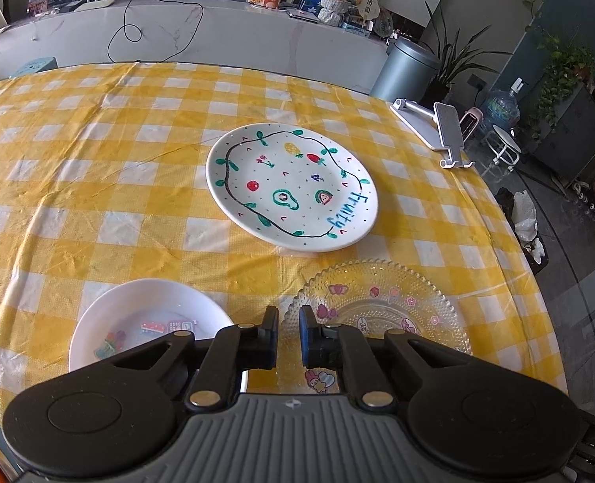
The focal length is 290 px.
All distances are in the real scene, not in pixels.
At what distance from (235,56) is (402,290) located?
1.36m

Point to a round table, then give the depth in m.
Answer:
(93, 146), 0.208 m

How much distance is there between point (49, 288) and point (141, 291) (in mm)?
71

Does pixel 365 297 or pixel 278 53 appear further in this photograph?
pixel 278 53

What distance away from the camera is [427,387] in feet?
0.20

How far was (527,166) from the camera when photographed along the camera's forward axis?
1.86 metres

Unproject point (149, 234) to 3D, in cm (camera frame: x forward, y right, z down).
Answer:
(18.0, -9.9, -0.5)

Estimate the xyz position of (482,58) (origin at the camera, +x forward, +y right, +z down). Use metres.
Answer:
(1.415, 1.274, -1.254)

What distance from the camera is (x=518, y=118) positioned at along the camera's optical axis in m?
1.51

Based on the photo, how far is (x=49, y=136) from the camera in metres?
0.20

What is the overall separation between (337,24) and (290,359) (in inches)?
60.31

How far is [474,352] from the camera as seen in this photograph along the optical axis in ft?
0.65

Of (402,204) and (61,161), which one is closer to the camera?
(61,161)

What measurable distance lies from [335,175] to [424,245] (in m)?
0.10

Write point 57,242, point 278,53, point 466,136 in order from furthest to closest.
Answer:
1. point 466,136
2. point 278,53
3. point 57,242

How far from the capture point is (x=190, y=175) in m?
0.22

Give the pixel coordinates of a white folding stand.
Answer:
(434, 132)

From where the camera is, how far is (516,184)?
1.52m

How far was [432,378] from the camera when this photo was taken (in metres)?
0.06
